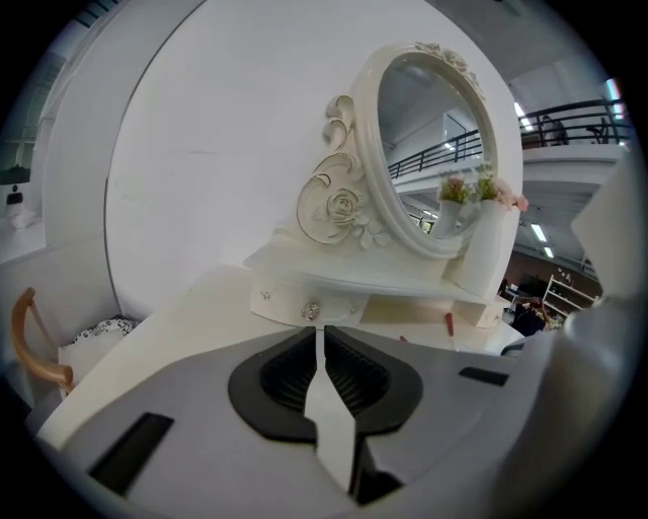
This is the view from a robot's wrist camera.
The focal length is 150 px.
Find the distance between the shiny knob @ (x=311, y=309) and the camera. (in inches) Digits only.
Answer:
7.9
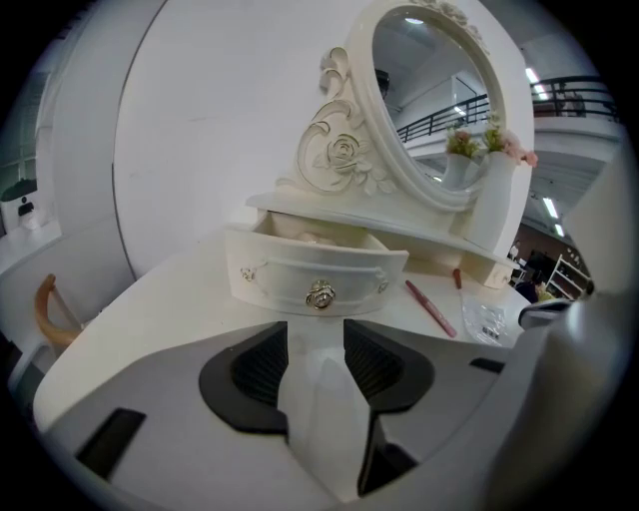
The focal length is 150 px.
Find the distance between the metal knob @ (x=321, y=294) and the camera. (in inches) Digits only.
Answer:
5.0
